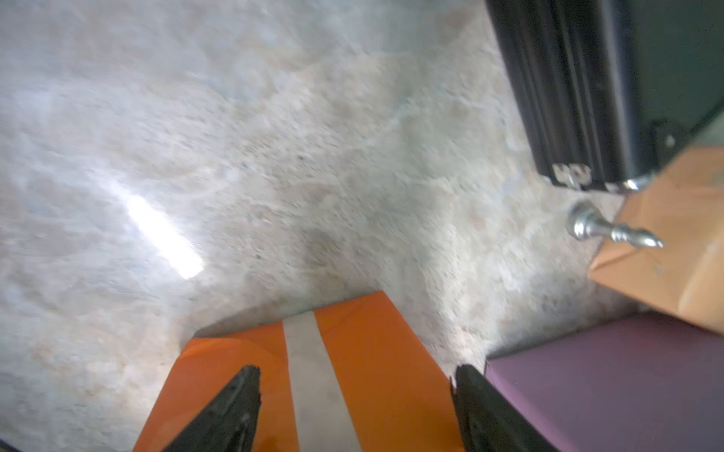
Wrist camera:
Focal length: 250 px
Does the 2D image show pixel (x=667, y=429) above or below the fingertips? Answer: below
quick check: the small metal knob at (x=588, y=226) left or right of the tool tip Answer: right
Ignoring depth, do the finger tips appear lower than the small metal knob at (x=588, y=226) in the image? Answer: yes
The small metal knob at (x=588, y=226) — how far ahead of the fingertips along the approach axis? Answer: 5 in
